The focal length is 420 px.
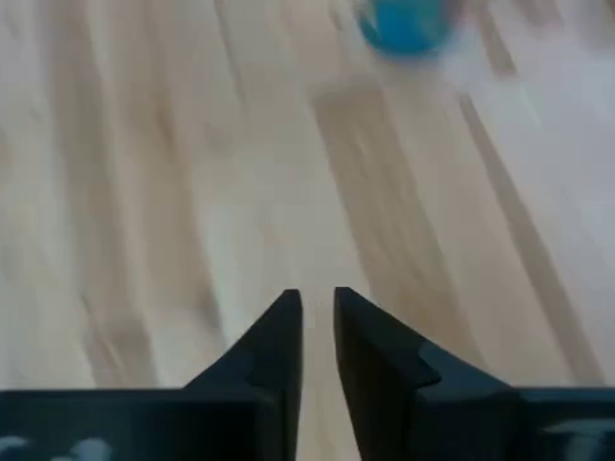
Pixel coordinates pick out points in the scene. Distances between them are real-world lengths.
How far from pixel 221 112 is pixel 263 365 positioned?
0.771ft

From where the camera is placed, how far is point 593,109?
0.276m

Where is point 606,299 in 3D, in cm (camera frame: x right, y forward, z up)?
(17.1, 24.7, -3.9)

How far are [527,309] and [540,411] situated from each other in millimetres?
235

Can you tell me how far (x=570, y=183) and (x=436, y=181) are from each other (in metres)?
0.081

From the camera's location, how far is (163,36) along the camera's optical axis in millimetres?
284

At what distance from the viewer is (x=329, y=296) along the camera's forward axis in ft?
0.803

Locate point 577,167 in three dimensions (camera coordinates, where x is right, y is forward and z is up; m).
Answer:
(0.165, 0.266, 0.039)

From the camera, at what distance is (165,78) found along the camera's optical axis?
277mm

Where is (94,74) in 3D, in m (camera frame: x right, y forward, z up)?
(-0.148, 0.277, 0.108)

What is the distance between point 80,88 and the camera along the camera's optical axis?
0.900ft

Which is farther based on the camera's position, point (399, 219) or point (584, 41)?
point (584, 41)

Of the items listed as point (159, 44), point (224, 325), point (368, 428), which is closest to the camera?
point (368, 428)

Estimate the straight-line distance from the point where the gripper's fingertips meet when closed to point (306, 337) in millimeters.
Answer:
136

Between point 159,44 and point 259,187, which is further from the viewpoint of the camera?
point 159,44

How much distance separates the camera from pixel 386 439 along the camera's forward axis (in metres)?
0.072

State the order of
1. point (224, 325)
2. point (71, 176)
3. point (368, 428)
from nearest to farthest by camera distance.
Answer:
point (368, 428)
point (224, 325)
point (71, 176)

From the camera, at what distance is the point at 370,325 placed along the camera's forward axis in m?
0.083

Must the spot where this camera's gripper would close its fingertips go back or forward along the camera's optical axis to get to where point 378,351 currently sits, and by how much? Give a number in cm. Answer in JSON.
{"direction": "back", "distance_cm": 3.7}

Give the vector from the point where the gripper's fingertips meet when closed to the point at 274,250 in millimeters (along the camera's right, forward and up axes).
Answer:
(-22, 141, 8)

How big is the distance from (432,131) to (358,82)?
5.8 cm

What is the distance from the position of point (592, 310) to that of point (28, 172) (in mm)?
356

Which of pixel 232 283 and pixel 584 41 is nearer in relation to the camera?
pixel 232 283

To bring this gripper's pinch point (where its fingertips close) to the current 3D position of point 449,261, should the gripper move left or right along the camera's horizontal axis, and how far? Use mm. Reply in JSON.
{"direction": "right", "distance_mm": 81}

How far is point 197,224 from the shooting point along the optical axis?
0.254 meters

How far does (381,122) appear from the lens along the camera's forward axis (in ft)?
0.890

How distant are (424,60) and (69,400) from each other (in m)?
0.296
